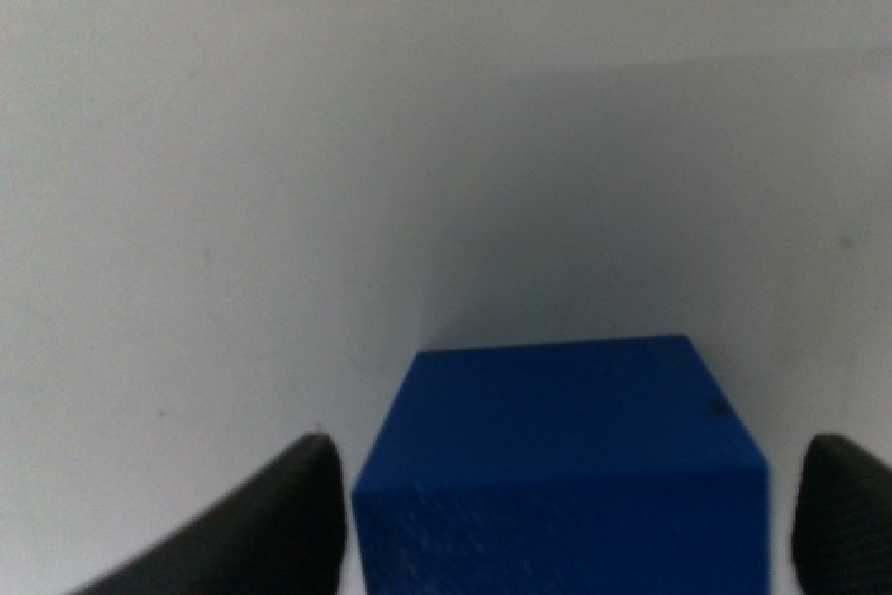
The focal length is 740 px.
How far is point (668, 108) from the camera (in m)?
0.14
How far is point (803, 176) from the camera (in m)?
0.14
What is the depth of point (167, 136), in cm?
14.0
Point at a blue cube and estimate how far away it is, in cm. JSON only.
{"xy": [562, 463], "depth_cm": 10.4}
